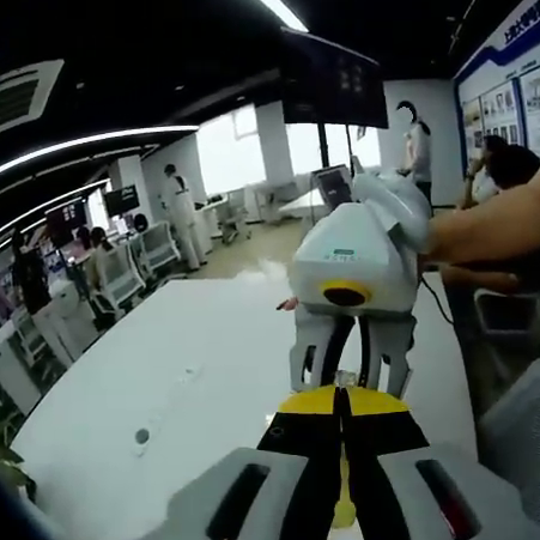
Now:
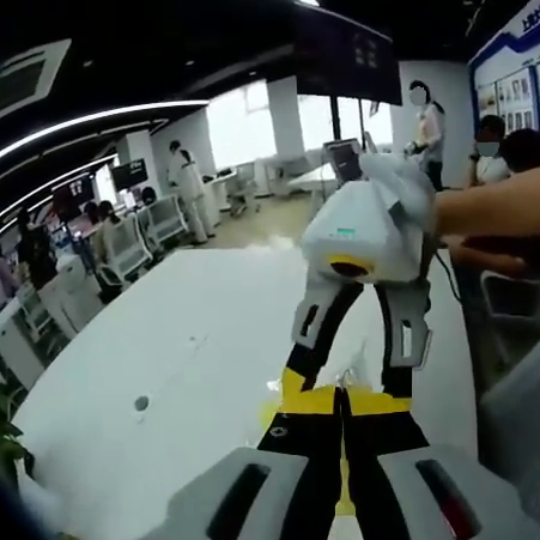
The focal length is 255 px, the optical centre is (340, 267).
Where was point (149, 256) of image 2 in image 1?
[142, 284]
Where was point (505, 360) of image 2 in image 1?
[503, 376]
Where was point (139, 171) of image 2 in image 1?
[131, 198]
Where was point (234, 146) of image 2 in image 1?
[223, 172]
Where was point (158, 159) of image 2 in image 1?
[149, 186]
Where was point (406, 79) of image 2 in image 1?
[392, 100]
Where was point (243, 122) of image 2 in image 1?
[233, 148]
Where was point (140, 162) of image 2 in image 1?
[132, 188]
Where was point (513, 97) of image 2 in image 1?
[497, 111]
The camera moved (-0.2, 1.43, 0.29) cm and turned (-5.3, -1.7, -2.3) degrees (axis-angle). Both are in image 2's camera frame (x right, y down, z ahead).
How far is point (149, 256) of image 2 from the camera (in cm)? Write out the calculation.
Same point in image 1: (142, 284)
Lens distortion: too large to triangulate
Estimated depth ≈ 213.4 cm
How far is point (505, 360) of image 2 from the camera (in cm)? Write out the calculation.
Same point in image 1: (503, 376)
Lens distortion: too large to triangulate
Estimated depth ≈ 107.7 cm
